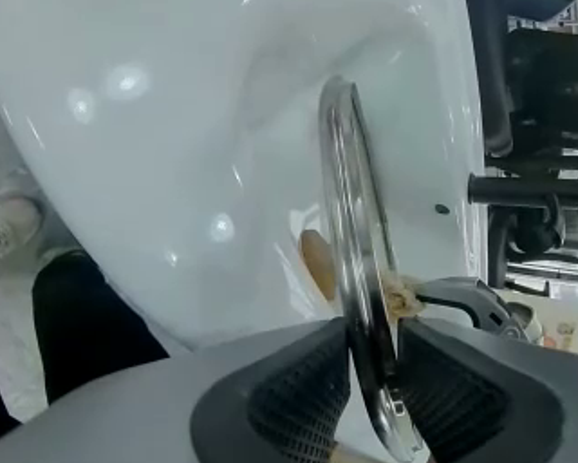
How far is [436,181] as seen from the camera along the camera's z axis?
0.29 meters

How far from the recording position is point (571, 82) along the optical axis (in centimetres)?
47.7

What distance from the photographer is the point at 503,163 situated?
645mm

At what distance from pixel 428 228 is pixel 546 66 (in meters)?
0.84

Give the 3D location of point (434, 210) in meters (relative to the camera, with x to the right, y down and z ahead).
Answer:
(0.181, -0.022, 0.311)

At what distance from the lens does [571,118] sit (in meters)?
0.51

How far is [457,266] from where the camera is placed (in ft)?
1.16

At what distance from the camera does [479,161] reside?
323mm

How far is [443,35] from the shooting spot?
197 millimetres

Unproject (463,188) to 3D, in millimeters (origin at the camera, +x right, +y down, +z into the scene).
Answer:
(224, -50, 302)

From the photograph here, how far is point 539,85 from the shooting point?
0.56m

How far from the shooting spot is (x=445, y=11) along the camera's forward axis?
0.19m

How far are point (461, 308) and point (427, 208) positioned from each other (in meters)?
0.13

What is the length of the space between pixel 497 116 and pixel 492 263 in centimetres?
90.4

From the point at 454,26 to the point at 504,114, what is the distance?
0.37 meters

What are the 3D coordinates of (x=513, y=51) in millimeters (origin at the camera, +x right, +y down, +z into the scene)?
(726, -599, 579)
